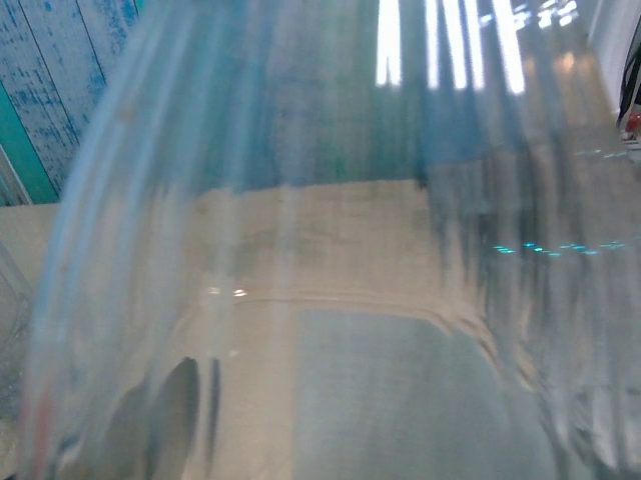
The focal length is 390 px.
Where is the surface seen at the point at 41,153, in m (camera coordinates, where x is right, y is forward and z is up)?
(-0.480, 0.661, 0.149)

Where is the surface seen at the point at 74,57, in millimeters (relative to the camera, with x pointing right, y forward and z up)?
(-372, 580, 275)

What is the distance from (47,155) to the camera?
66.2 cm

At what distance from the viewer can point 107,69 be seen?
590 mm

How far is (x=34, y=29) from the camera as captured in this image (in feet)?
1.843

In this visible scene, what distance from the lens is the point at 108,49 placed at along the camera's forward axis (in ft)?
1.883

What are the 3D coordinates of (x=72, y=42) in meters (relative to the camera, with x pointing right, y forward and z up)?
(-0.368, 0.570, 0.292)

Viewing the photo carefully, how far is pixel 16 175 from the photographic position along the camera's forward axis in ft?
2.222

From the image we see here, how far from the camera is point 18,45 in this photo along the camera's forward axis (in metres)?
0.573

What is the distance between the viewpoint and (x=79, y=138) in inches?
25.45

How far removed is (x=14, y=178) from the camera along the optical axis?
2.206 ft

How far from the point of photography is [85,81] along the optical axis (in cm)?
59.8
